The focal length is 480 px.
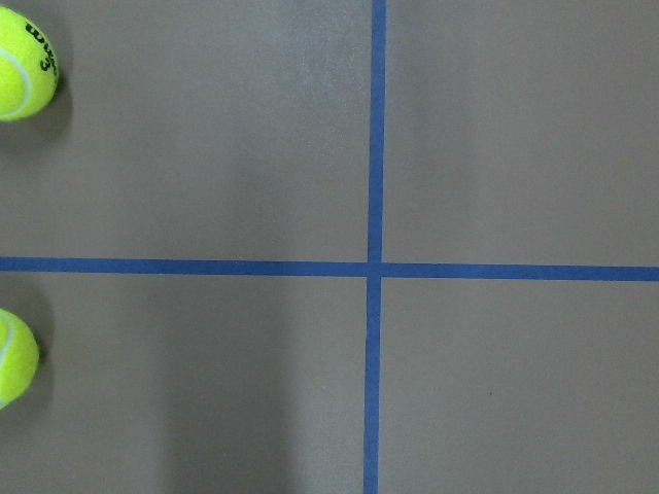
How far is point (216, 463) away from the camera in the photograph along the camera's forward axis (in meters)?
0.332

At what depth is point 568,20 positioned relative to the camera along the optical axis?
336mm

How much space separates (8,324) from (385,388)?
24.8 cm

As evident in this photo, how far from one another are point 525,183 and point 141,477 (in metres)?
0.339

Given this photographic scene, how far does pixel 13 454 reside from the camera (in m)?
0.332

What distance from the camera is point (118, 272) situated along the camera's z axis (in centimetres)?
33.5

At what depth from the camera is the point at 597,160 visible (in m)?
0.334

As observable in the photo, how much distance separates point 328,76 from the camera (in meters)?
0.337

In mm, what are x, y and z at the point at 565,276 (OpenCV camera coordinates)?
(165, 22, 333)

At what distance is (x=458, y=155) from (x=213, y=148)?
173mm

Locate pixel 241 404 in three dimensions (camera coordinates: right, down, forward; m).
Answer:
(-0.062, 0.112, 0.333)

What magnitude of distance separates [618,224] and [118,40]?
376 millimetres

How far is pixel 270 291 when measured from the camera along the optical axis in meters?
0.334

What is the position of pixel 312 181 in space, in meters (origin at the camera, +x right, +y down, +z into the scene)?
(-0.012, -0.045, 0.335)

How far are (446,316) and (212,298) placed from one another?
0.539ft

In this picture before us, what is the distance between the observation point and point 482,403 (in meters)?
0.331

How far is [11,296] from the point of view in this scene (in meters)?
0.334

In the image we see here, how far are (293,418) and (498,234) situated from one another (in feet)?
0.634
